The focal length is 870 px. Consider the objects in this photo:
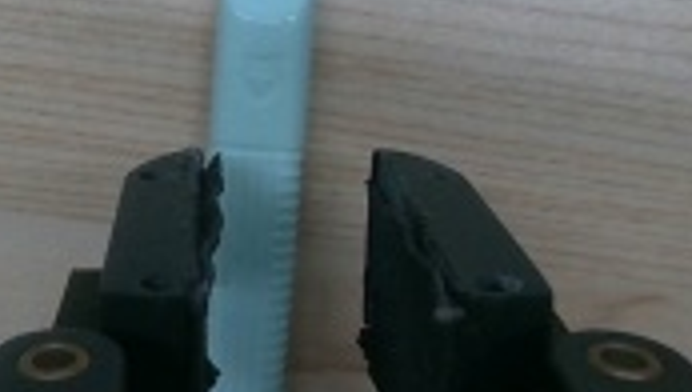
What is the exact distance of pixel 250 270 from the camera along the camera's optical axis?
0.117m

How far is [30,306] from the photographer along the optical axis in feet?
0.392

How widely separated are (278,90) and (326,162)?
0.013 m

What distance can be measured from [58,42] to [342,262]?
0.160 ft

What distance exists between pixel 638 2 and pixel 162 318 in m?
0.078

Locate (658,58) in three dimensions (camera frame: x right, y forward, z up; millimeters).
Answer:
(40, 119, 18)

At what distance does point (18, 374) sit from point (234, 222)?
5.2 centimetres

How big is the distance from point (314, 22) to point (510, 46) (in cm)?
2.6

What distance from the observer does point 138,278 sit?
0.236 feet

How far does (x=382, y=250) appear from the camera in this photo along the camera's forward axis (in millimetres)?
92

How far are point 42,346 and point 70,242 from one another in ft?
0.169

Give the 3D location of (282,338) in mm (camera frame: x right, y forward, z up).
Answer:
(-9, 120, -19)

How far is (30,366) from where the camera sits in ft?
0.220

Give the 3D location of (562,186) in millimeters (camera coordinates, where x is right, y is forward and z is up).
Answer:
(28, 122, 1)

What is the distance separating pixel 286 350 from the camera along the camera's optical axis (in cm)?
12.2

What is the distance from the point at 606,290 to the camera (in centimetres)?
12.5

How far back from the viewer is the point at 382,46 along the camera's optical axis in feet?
0.380

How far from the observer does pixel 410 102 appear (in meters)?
0.118
